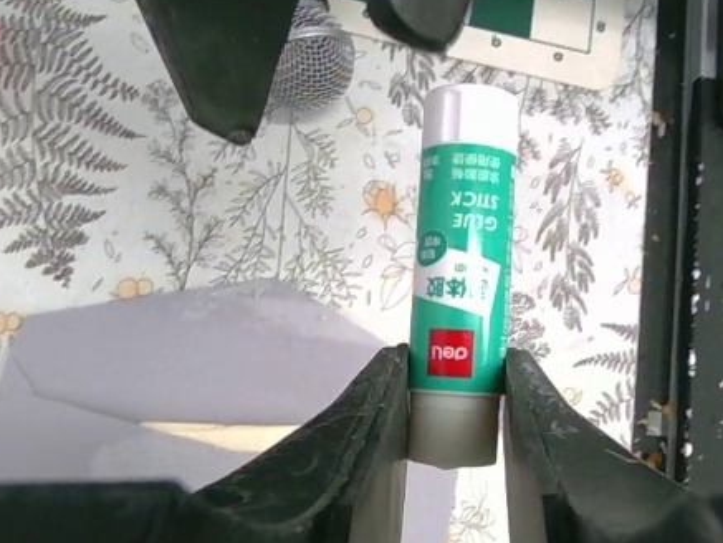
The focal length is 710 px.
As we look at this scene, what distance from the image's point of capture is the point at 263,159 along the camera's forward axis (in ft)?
1.257

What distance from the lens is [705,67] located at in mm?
413

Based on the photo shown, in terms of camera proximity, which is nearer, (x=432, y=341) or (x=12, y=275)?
(x=432, y=341)

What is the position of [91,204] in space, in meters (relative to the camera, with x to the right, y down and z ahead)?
(-0.131, -0.033, 0.373)

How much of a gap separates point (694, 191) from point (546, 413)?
35.0 cm

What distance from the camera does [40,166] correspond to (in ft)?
1.228

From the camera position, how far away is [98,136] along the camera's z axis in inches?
14.93

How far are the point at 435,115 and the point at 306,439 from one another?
0.072m

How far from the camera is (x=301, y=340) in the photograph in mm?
366

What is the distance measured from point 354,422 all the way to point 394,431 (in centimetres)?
1.1

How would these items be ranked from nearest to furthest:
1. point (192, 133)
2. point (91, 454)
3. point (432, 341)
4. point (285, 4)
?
point (432, 341) → point (285, 4) → point (91, 454) → point (192, 133)

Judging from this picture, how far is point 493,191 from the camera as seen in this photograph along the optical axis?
136mm

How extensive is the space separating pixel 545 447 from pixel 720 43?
41.0cm

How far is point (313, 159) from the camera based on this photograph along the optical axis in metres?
0.385

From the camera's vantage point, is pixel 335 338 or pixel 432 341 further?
pixel 335 338

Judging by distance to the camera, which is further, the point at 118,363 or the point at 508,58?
the point at 508,58

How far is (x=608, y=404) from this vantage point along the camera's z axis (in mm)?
375

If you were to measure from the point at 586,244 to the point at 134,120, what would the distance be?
0.815 ft

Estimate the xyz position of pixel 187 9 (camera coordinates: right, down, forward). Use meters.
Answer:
(-0.032, -0.050, 0.142)

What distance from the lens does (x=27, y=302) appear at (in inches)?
14.29

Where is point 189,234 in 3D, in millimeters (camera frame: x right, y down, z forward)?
(-85, -19, 374)

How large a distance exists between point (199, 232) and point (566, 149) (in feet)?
0.675

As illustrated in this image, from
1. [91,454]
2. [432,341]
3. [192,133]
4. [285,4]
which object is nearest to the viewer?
[432,341]
